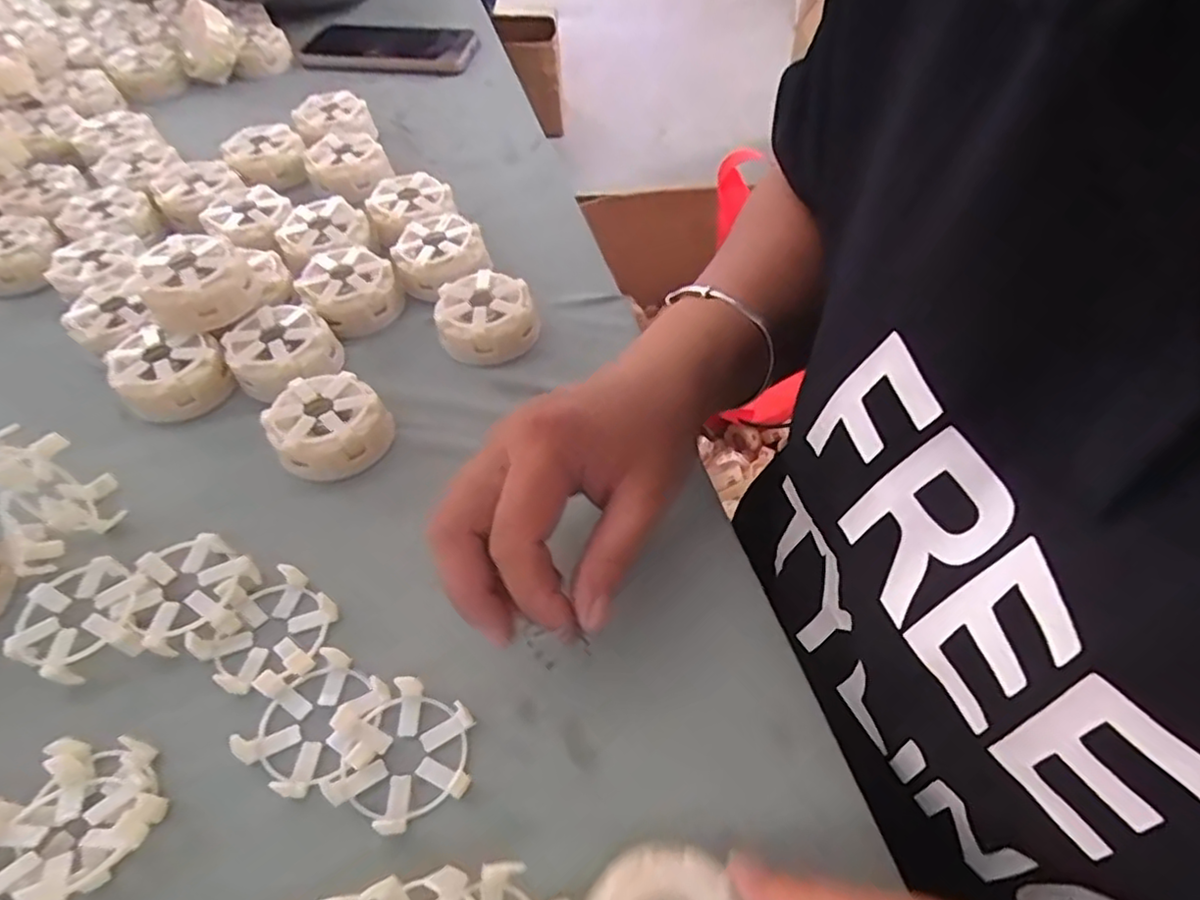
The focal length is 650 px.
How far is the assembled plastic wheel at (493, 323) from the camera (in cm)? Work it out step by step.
Endpoints: (433, 317), (539, 317)
Real span ≈ 6.8 cm
Span in the image = 539 − 433 = 106 px
Depth = focal length × real span / span in the image = 650 × 6.8 / 106 = 41.7 cm
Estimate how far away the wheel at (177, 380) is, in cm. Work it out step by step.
Endpoints: (106, 377), (233, 378)
Real span ≈ 7.7 cm
Span in the image = √((233 − 106)² + (378 − 377)²) = 127 px
Depth = focal length × real span / span in the image = 650 × 7.7 / 127 = 39.4 cm
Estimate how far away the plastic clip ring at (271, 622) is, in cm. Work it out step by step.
Endpoints: (213, 682), (327, 595)
Real span ≈ 6.7 cm
Span in the image = √((327 − 213)² + (682 − 595)²) = 143 px
Depth = focal length × real span / span in the image = 650 × 6.7 / 143 = 30.5 cm
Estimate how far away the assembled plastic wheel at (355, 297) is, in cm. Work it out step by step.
Endpoints: (318, 253), (389, 325)
Real span ≈ 6.8 cm
Span in the image = √((389 − 318)² + (325 − 253)²) = 101 px
Depth = focal length × real span / span in the image = 650 × 6.8 / 101 = 43.8 cm
